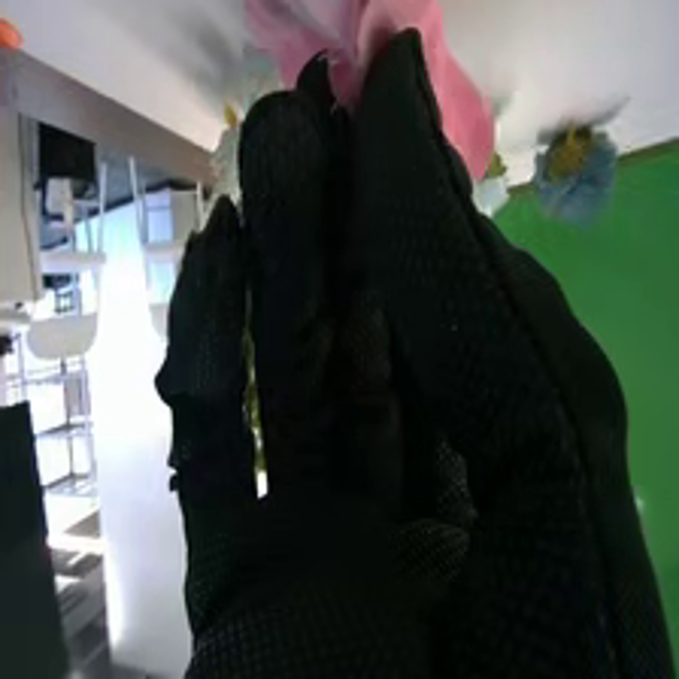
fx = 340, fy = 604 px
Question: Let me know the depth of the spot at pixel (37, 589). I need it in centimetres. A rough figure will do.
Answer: 67 centimetres.

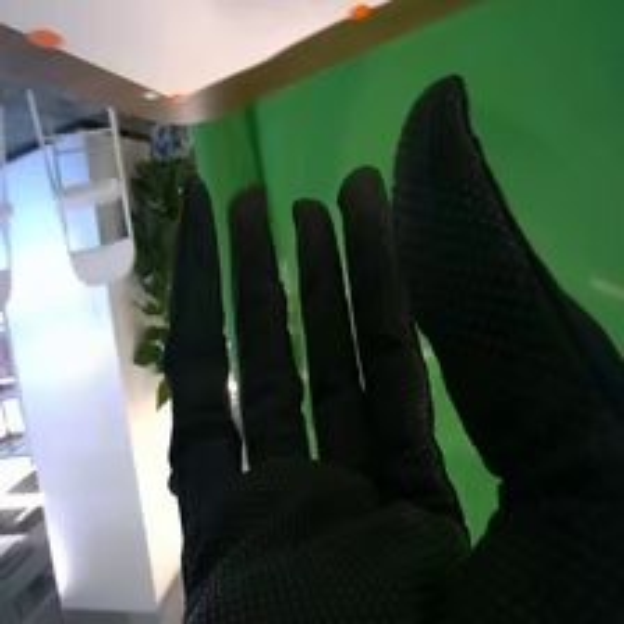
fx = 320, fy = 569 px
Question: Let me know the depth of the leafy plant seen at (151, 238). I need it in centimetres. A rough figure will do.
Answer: 265 centimetres.

